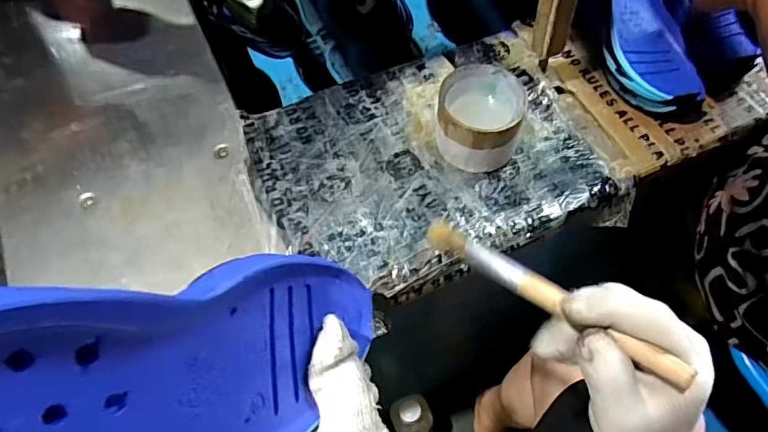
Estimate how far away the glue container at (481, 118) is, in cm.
45.4
